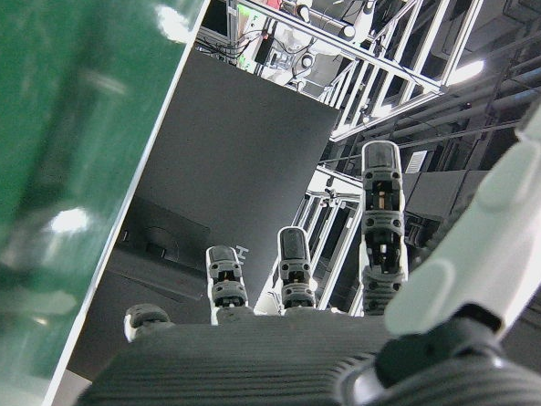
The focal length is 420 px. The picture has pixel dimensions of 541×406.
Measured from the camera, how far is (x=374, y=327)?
9.3 centimetres

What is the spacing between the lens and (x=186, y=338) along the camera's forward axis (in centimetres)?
8.5

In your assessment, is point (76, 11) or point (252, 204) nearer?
point (76, 11)

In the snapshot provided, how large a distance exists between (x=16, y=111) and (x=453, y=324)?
3.24 inches

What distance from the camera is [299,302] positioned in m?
0.227

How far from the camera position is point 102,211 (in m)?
0.167

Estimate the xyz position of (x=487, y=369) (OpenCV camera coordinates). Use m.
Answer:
(0.031, 0.024, 0.061)

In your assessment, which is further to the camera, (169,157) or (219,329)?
(169,157)

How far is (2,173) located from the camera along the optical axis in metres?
0.077

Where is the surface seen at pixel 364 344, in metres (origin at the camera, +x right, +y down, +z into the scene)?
(0.019, 0.028, 0.084)

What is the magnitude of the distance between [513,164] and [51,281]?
0.132 meters

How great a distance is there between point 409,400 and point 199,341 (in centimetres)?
4.1

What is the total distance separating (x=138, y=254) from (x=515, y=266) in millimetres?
518

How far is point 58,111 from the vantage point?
9.1cm

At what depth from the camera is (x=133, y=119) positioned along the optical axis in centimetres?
15.4

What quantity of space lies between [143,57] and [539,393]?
133 millimetres

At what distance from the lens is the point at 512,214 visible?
0.236 ft

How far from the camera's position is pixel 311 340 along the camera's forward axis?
86 mm

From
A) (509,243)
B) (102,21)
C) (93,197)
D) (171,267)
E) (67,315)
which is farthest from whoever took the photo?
(171,267)

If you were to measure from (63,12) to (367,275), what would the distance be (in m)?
0.150

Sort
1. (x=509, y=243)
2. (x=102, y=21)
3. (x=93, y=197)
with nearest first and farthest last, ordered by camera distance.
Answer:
(x=509, y=243) → (x=102, y=21) → (x=93, y=197)

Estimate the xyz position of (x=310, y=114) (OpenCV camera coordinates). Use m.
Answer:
(0.052, -0.116, 0.554)
